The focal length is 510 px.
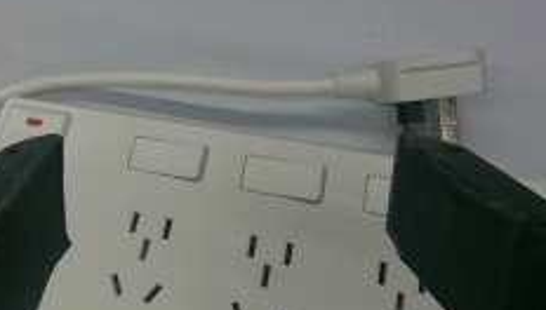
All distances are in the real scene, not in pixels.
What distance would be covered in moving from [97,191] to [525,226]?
0.15m

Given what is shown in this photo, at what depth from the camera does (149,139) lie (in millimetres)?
194

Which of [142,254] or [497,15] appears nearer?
[142,254]

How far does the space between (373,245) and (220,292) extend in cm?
5.4

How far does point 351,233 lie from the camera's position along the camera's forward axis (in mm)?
184

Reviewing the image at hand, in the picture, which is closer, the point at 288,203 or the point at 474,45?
the point at 288,203

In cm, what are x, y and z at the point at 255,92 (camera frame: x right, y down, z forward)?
(-0.8, -2.5, 20.8)

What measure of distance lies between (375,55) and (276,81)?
0.171ft

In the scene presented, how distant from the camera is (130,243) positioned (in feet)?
0.59

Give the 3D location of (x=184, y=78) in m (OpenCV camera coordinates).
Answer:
(-0.037, -0.032, 0.209)

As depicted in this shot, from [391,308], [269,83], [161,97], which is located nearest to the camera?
[391,308]

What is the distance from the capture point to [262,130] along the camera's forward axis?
222 mm

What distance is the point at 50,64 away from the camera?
234 mm

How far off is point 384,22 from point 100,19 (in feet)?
0.44

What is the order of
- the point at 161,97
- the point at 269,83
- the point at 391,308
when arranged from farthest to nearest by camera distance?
the point at 161,97
the point at 269,83
the point at 391,308

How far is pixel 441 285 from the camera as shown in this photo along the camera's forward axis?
0.09 m

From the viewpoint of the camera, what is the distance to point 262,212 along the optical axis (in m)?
0.19

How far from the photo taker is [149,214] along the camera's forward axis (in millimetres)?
185

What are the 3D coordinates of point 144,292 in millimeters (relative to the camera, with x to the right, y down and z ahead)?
(-45, 48, 176)

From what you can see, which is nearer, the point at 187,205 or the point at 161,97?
the point at 187,205

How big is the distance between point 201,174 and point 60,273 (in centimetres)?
6.3

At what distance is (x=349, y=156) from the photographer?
0.634 feet
